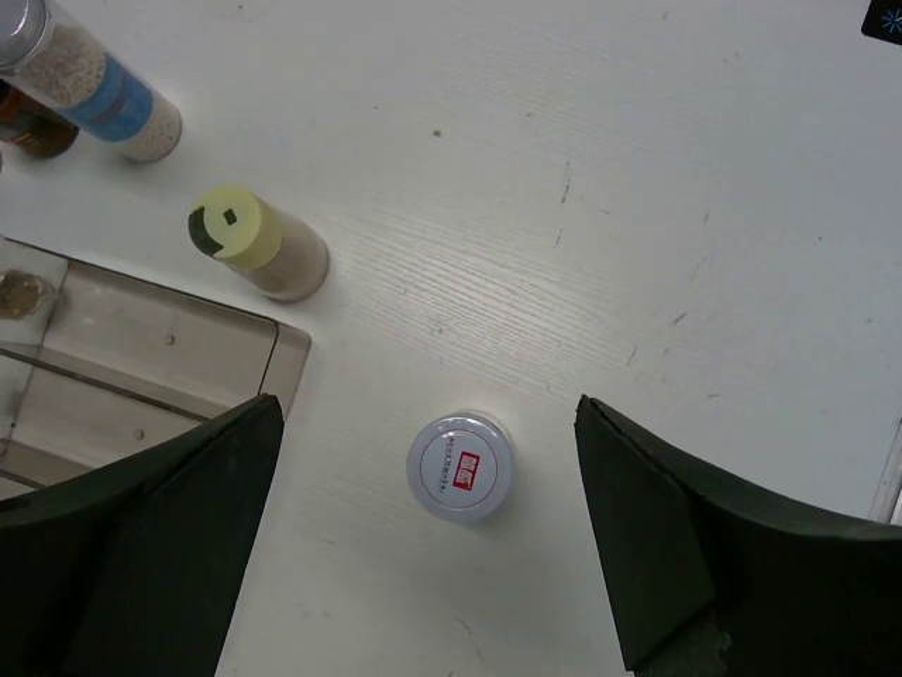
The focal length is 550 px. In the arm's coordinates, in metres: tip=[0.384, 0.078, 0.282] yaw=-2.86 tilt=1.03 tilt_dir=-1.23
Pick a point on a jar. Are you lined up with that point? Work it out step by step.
Jar: pixel (51, 57)
Going straight down, the gripper lands at: (470, 418)
Error right in the picture ≈ -0.256 m
Error up in the picture ≈ 0.217 m
Picture right, in the arm's axes = (cos(yaw), sin(yaw)) = (cos(-2.86), sin(-2.86)) = (-0.961, -0.278)
Picture up, in the arm's axes = (-sin(yaw), cos(yaw)) = (0.278, -0.961)
Move = error right × picture right + error up × picture up = -0.256 × (-0.961, -0.278) + 0.217 × (0.278, -0.961) = (0.306, -0.137) m
New position = tip + move = (0.384, 0.078) + (0.306, -0.137) = (0.690, -0.059) m
Distance to move = √(0.306² + (-0.137)²) = 0.335 m
Lined up (within 0.02 m)? 0.335 ≥ 0.02, so no
